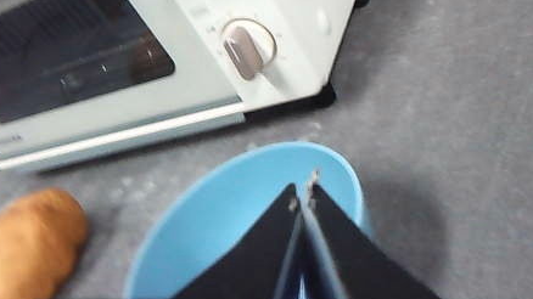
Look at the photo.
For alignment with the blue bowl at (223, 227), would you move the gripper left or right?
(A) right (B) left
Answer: B
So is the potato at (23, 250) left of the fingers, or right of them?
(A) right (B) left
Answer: B
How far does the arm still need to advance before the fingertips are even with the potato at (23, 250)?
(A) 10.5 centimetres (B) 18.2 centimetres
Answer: B
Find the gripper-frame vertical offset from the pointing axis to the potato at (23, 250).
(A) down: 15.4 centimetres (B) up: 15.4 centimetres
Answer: A
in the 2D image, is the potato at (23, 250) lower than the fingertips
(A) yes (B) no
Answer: A
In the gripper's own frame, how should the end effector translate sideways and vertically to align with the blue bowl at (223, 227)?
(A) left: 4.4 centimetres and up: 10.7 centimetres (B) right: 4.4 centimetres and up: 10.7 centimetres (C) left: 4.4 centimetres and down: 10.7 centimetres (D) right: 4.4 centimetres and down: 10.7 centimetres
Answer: C
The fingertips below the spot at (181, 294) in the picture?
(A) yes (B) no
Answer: B
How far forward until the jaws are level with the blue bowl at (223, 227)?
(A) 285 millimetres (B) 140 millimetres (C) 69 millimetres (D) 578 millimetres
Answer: B
